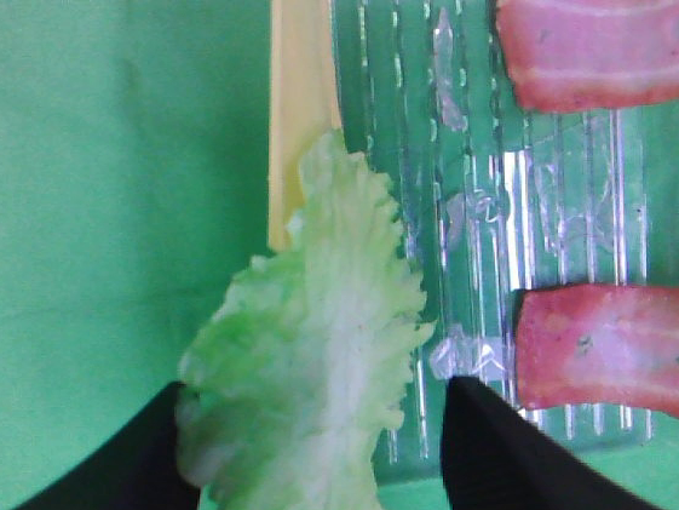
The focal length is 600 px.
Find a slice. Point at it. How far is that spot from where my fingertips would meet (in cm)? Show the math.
Where the fingertips would meet: pixel (319, 421), depth ≈ 12.1 cm
Slice: pixel (629, 345), depth ≈ 21.0 cm
Forward = object depth − fingertip depth = 21.0 − 12.1 = 8.9 cm
Right of the fingertips ≈ 10.8 cm
Down from the fingertips ≈ -0.3 cm
Distance = √(forward² + right² + down²) = √(8.9² + 10.8² + (-0.3)²) = 14.0 cm
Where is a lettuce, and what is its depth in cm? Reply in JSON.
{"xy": [295, 372], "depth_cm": 11.7}
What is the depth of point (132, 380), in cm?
19.2
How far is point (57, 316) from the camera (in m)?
0.187
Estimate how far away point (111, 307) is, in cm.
19.0
